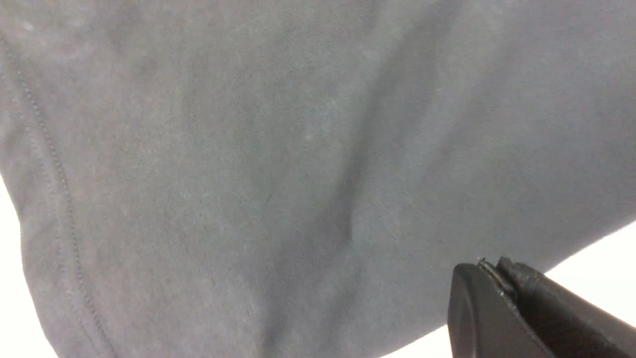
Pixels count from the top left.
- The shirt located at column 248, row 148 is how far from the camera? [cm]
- 22.5cm
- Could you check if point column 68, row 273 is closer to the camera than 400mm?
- yes
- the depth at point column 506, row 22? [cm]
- 25.3cm
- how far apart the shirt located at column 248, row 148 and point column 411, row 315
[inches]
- 5.2in
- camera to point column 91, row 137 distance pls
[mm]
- 209mm
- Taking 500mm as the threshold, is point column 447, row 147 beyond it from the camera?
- no
